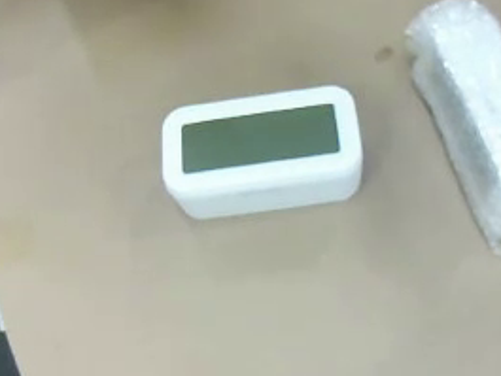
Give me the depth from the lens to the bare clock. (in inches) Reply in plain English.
Relative to the camera, the bare clock sits at a depth of 16.4 inches.
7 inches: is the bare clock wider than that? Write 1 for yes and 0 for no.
0
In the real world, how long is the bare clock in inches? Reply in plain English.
The longest visible dimension of the bare clock is 4.9 inches.
